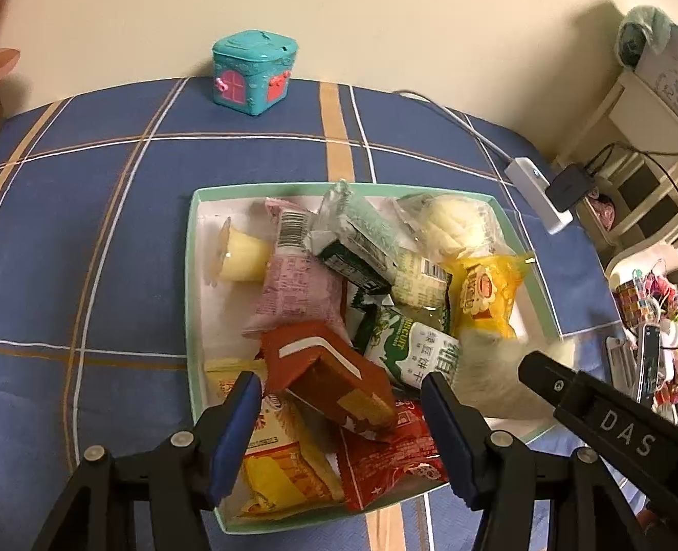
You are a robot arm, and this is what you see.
1. dist the matte pink packet located at (294, 289) to the white power strip located at (538, 186) in centimetres?
37.5 centimeters
2. Tell me the distance from the camera to the green biscuit packet located at (412, 350). Measure in centimetres.
18.5 centimeters
3. Measure the glossy red foil packet located at (392, 463) to the spot at (535, 332), straight line. Measure in centimetres.
20.2 centimeters
4. please estimate depth for the matte pink packet located at (294, 289)
Measure in centimetres.
17.3 centimeters
5. Tell me the distance from the viewpoint to the glossy red foil packet located at (392, 463). Measure in centimetres.
14.1 centimeters
6. What is the distance between the camera and the shiny yellow packet located at (486, 294) in centimetres?
20.6 centimeters
7. Range to the white power strip located at (538, 186) in centimetres?
35.8 centimeters
8. What's the length of the vector from the shiny yellow packet located at (486, 294) to the teal toy house located at (255, 73) in centimetres?
30.3 centimeters
